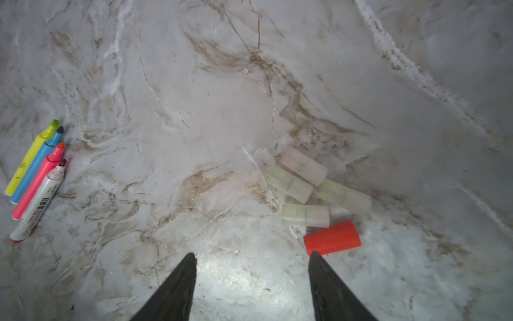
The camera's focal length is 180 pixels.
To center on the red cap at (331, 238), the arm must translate right.
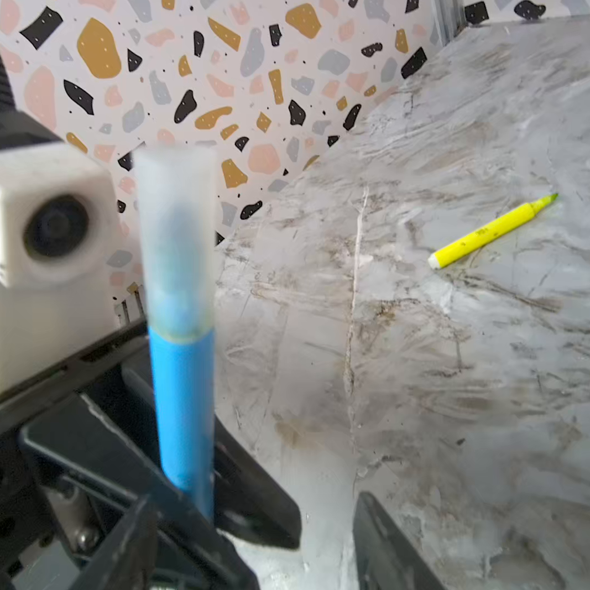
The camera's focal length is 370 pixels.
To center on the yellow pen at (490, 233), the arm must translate right.
